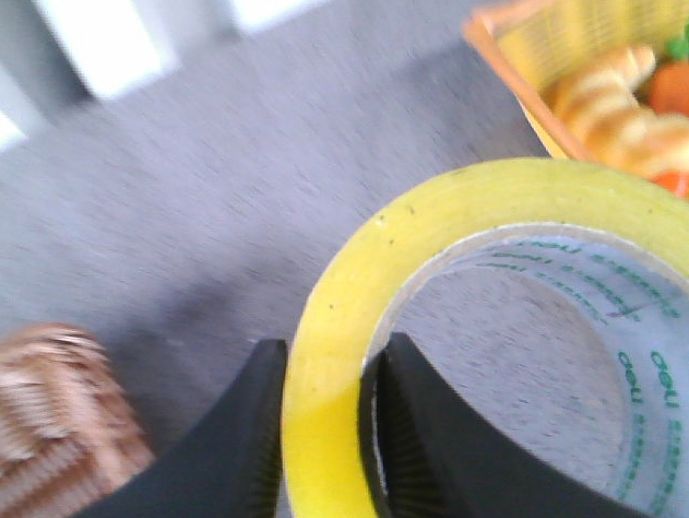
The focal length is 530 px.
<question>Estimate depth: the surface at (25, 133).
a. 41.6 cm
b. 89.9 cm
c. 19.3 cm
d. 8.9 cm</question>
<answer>a. 41.6 cm</answer>
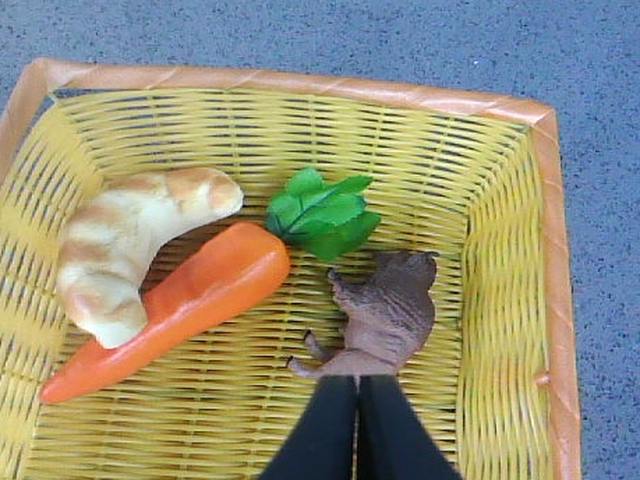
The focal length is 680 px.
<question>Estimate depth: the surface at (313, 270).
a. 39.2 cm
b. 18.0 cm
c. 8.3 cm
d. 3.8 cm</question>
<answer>a. 39.2 cm</answer>
